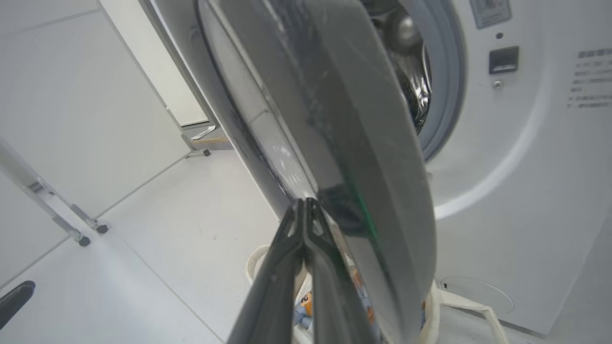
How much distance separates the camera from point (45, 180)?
4.997ft

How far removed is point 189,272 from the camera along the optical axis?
3.000 ft

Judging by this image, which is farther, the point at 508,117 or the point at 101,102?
the point at 101,102

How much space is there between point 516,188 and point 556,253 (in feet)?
0.341

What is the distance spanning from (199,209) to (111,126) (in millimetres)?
1122

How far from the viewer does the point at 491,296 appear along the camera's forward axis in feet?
1.179

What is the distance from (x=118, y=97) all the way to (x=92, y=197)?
2.572ft

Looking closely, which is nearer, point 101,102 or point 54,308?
point 54,308

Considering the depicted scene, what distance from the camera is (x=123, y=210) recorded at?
1.770 meters

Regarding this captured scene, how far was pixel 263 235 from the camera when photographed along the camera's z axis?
37.18 inches

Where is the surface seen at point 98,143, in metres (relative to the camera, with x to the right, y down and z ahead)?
(-1.542, -0.217, 1.722)

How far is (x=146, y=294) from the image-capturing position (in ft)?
2.917

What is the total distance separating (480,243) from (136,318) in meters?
1.039

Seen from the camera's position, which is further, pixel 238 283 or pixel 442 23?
pixel 238 283

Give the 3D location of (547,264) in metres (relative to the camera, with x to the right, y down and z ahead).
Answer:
(0.300, 0.114, 0.274)

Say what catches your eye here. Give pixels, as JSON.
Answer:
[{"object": "door", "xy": [359, 144]}]

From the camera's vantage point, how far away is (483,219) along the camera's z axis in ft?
0.956

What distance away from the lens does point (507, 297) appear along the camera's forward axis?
0.342 metres
